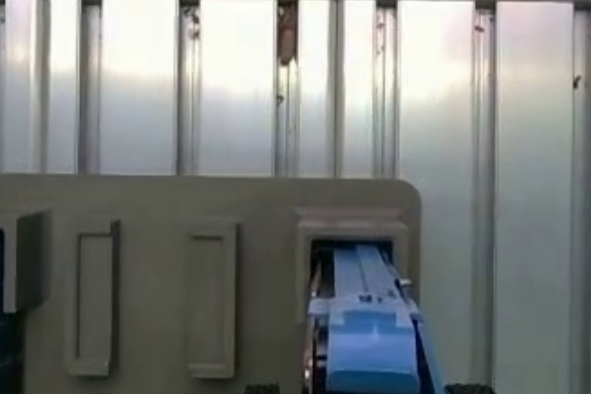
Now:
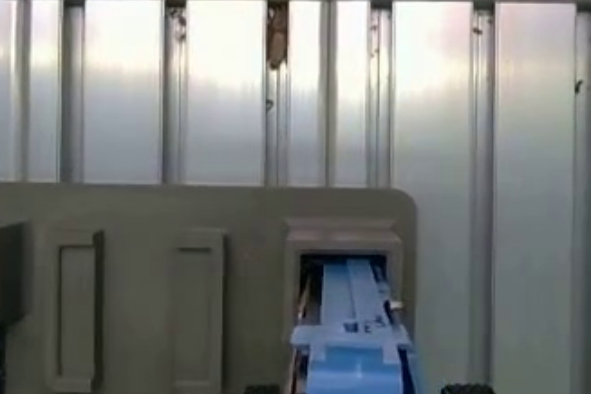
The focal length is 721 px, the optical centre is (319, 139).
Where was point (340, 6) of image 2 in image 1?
[347, 5]
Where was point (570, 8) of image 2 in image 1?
[568, 6]
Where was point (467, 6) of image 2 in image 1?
[469, 5]
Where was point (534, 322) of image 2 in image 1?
[533, 309]
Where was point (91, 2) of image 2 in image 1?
[108, 1]
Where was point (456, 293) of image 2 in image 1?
[459, 281]
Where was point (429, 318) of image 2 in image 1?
[433, 311]
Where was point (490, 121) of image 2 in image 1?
[492, 116]
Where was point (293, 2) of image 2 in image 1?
[302, 1]
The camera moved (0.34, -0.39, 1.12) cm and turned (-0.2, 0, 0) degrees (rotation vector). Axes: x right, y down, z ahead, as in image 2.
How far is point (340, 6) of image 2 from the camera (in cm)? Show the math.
In image 1: (347, 5)
Lens distortion: small
Without the rotation = (347, 5) rotated by (0.2, 0, 0) degrees = (347, 2)
Shift in x = 347 - 340 = 7 px, too small to triangulate
Estimated depth ≈ 27.9 cm
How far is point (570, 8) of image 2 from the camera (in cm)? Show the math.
In image 1: (568, 6)
Lens distortion: small
Without the rotation = (568, 6) rotated by (0.2, 0, 0) degrees = (568, 3)
Shift in y = 3 - 8 = -5 px, too small to triangulate
Estimated depth ≈ 27.8 cm
